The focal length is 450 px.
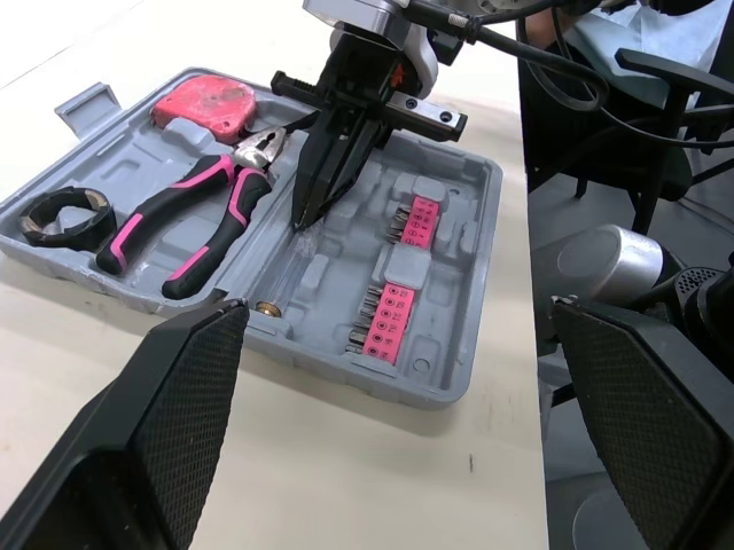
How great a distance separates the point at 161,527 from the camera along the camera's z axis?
65 millimetres

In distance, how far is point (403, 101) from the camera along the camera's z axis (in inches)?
9.21

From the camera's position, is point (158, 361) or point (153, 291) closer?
point (158, 361)

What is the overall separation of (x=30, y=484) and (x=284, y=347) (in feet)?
0.466

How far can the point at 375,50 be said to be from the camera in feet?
0.733

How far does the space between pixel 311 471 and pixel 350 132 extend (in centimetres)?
16.8

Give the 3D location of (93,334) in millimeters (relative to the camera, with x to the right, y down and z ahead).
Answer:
(-124, 27, 206)

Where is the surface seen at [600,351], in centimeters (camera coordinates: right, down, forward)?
(4.3, 1.4, 8.2)

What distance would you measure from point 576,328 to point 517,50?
6.14 inches

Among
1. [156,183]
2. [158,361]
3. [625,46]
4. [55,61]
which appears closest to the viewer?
[158,361]

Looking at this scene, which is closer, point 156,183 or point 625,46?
point 156,183

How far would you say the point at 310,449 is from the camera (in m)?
0.188

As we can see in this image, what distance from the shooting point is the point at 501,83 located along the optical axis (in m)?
0.437

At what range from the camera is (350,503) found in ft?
0.584

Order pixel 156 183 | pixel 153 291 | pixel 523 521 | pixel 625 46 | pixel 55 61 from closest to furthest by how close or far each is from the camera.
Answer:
pixel 523 521 → pixel 153 291 → pixel 156 183 → pixel 55 61 → pixel 625 46

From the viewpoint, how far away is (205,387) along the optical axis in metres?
0.078

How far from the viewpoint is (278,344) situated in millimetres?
197

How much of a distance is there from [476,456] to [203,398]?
155mm

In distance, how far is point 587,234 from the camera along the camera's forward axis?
16.64 inches

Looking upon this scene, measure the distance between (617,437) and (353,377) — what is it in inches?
5.17

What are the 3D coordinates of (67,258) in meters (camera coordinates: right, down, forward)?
(-0.140, -0.008, 0.213)

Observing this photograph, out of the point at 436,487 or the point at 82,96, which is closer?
the point at 436,487

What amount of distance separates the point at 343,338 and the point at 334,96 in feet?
0.418
